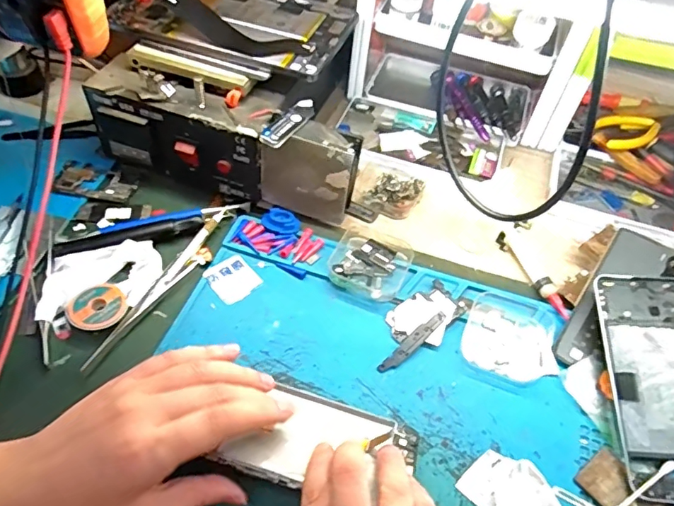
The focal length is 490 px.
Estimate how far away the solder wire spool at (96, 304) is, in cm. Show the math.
Opposite edges: (65, 307), (128, 307)
Actual size across the line of sight ≈ 4.9 cm
Size in pixels = 128 - 65 = 63 px
Depth = focal length * actual size / size in pixels = 490 * 4.9 / 63 = 38.1 cm
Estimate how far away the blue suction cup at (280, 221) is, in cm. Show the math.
Opposite edges: (262, 216), (301, 228)
Actual size across the line of sight ≈ 3.7 cm
Size in pixels = sqrt((301 - 262)^2 + (228 - 216)^2) = 41 px
Depth = focal length * actual size / size in pixels = 490 * 3.7 / 41 = 44.2 cm
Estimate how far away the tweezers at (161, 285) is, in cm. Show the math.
Opposite edges: (232, 206), (88, 374)
Actual size across the line of sight ≈ 17.9 cm
Size in pixels = sqrt((232 - 88)^2 + (374 - 206)^2) = 221 px
Depth = focal length * actual size / size in pixels = 490 * 17.9 / 221 = 39.7 cm
